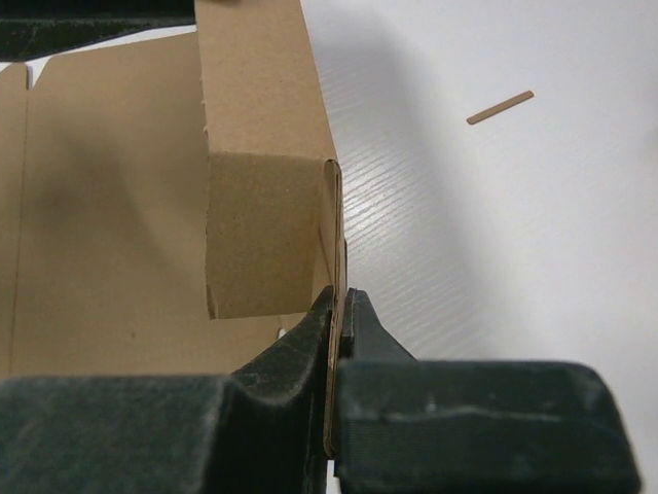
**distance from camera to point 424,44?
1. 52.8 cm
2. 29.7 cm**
2

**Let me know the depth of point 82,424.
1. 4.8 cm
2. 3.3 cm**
2

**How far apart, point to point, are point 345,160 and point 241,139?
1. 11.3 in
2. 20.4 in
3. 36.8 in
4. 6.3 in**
4

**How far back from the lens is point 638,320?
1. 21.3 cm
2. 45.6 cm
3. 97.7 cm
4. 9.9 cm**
1

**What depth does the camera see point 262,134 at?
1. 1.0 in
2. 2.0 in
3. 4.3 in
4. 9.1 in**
3

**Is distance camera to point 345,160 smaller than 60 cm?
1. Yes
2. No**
1

